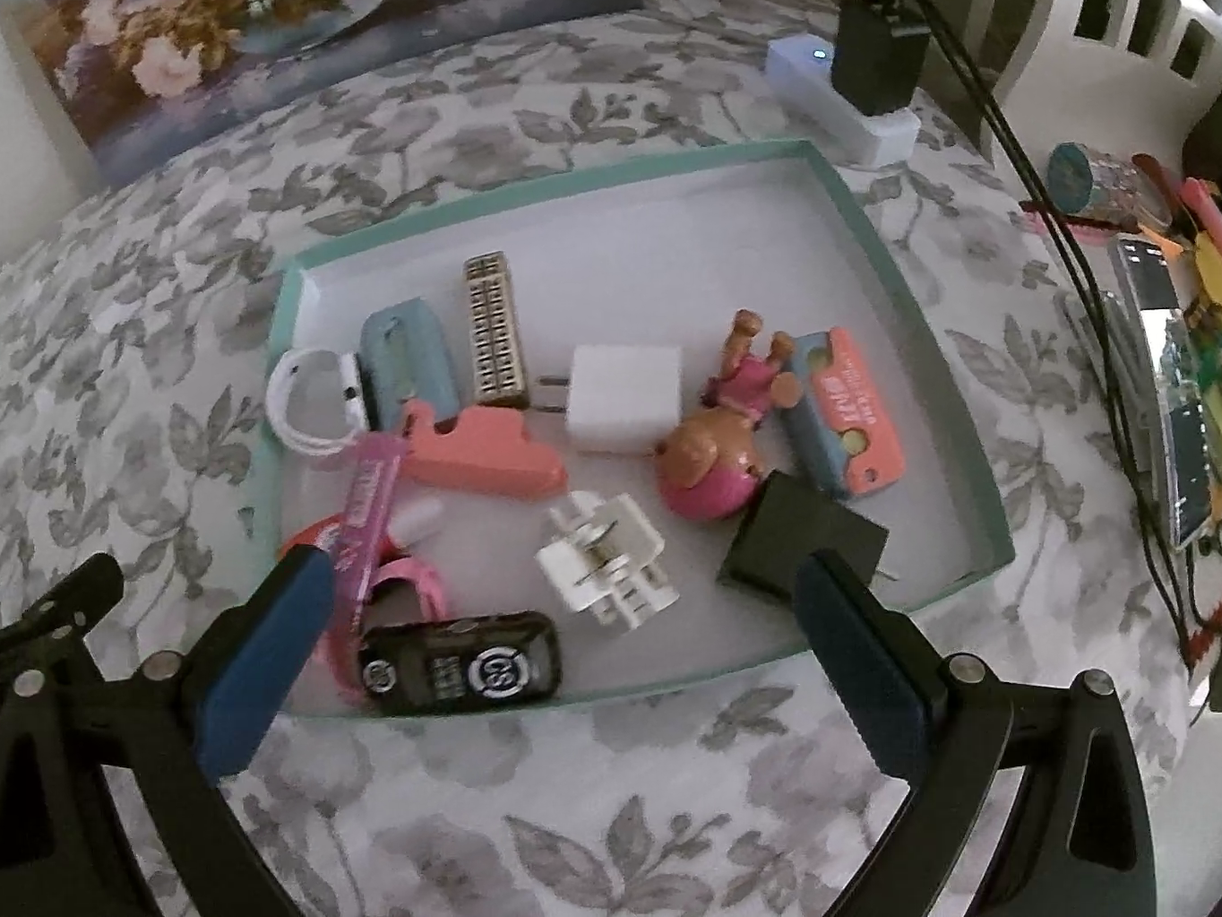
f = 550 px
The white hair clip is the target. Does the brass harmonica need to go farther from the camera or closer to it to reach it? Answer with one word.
Closer.

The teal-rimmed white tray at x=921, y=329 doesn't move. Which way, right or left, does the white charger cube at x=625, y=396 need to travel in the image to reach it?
Right.

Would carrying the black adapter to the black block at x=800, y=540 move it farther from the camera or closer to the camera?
Closer.

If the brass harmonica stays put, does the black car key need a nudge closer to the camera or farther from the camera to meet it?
Farther.

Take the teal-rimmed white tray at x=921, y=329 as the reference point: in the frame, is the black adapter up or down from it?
Up.

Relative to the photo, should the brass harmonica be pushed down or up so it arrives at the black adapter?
Up.

